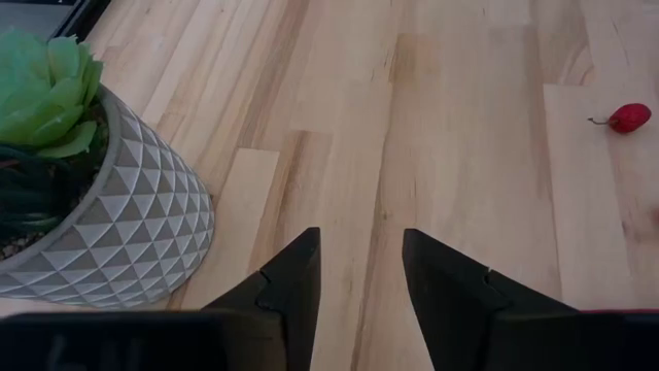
The fingertips would come level with the white patterned plant pot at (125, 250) after a forward move of 2.8 inches.
You point straight at the red cherry after moving 9.2 inches right and 0.7 inches up.
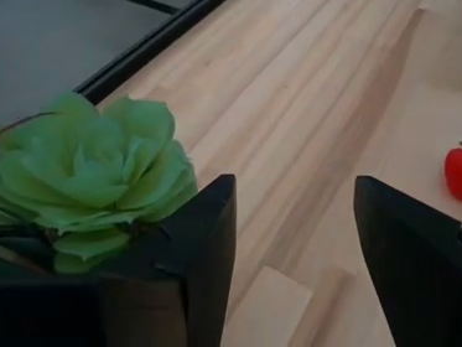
The fingertips would come level with the potted plant after a forward move of 1.7 inches.
You point straight at the potted plant after moving 3.4 inches left and 1.3 inches down.
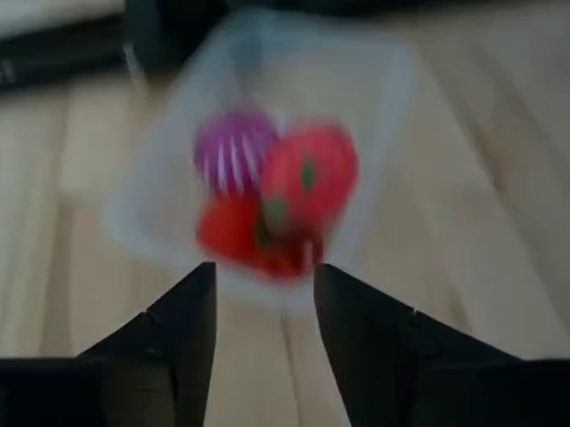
The fingertips would come level with the striped ball after a forward move of 4.8 inches.
You point straight at the striped ball after moving 0.3 inches left and 0.9 inches up.
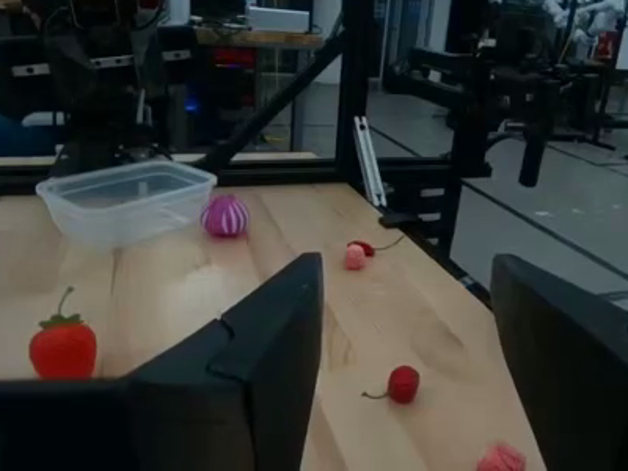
The fingertips would come level with the strawberry at (65, 344) after a forward move of 7.4 inches.
You point straight at the strawberry at (65, 344) after moving 8.4 inches left and 6.2 inches down.
